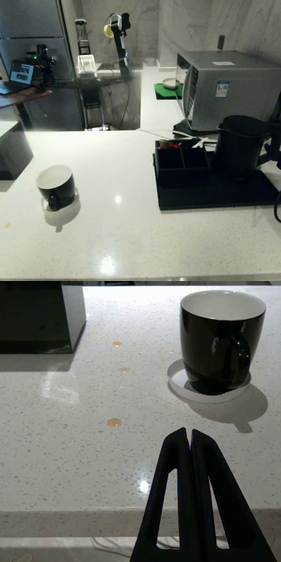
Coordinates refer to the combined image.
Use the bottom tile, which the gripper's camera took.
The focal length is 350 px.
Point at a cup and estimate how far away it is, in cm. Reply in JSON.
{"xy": [221, 337], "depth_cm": 34.6}
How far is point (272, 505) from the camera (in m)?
0.291
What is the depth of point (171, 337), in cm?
53.4
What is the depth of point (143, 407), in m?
0.398
